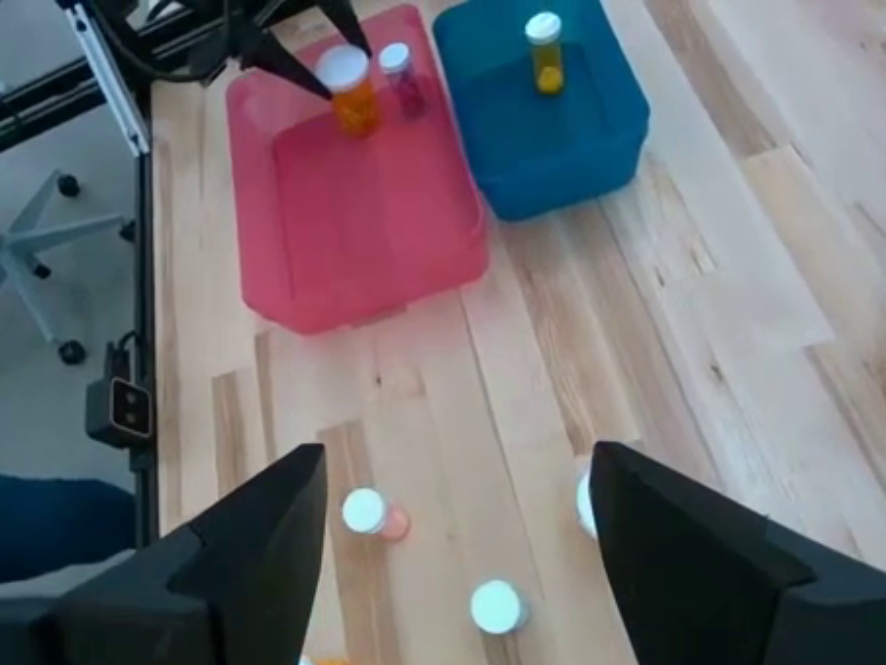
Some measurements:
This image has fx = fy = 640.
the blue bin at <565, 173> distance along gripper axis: 37.3 cm
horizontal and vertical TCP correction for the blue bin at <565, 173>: right by 11.4 cm, then up by 2.1 cm
